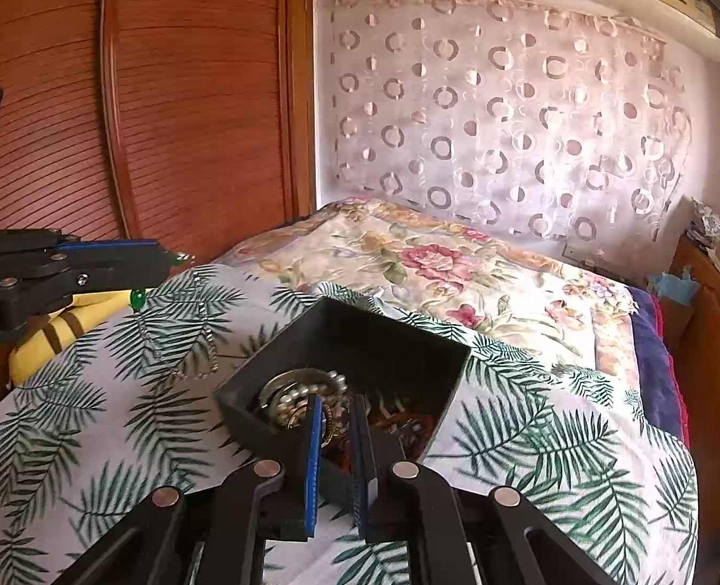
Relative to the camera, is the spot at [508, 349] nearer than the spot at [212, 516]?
nope
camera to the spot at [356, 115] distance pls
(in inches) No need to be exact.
78 in
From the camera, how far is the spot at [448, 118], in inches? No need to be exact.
67 in
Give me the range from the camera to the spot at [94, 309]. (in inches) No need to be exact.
20 in
